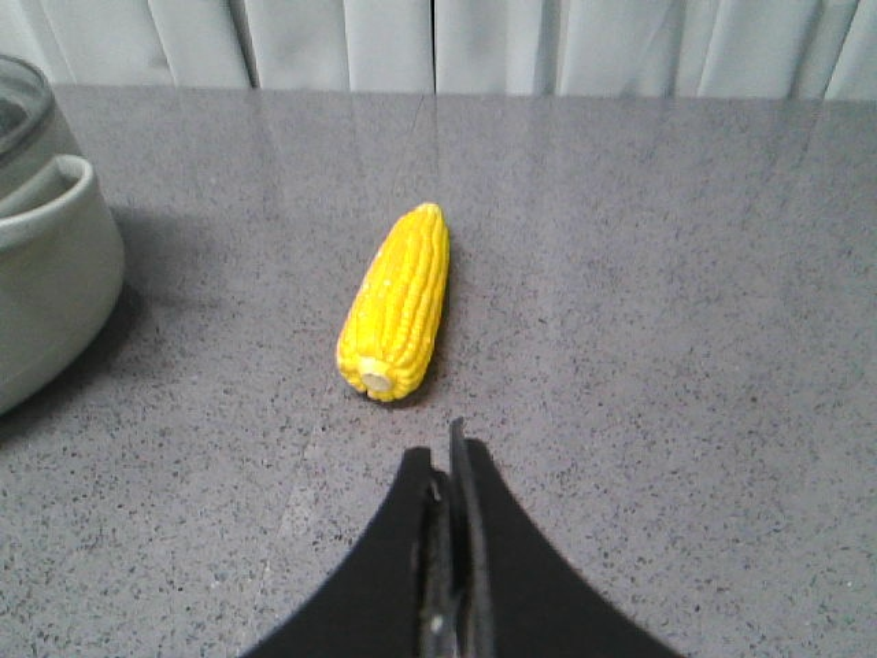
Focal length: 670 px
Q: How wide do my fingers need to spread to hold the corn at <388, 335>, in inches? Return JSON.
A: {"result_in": 2.0}
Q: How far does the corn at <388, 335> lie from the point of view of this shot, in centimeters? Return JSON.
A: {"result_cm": 35.6}
